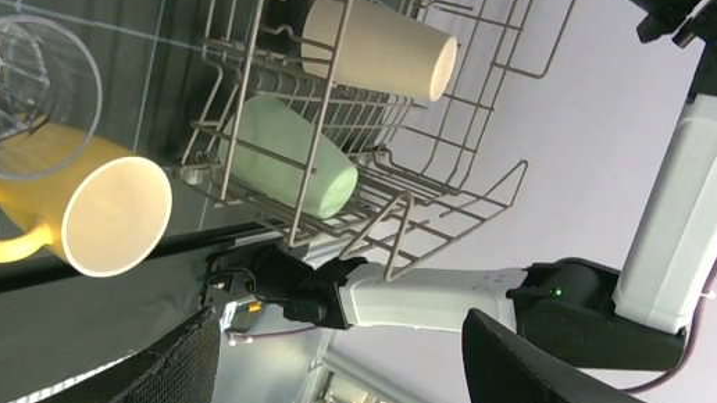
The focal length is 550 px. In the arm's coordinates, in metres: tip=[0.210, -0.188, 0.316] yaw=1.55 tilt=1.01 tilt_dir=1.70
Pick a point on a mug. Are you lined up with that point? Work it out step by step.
Mug: at (97, 211)
Spot straight below the gripper: left of the picture
Gap right in the picture ≈ 0.053 m
Gap up in the picture ≈ -0.091 m
Picture right, in the arm's axes = (cos(yaw), sin(yaw)) = (cos(1.55), sin(1.55)) = (0.021, 1.000)
Picture up, in the arm's axes = (-sin(yaw), cos(yaw)) = (-1.000, 0.021)
Move = gap right * picture right + gap up * picture up = 0.053 * (0.021, 1.000) + (-0.091) * (-1.000, 0.021) = (0.092, 0.051) m
Goal = tip + move = (0.210, -0.188) + (0.092, 0.051) = (0.302, -0.137) m
Distance to move = sqrt(0.092^2 + 0.051^2) = 0.105 m
Lined up (within 0.02 m)? 0.105 >= 0.02, so no
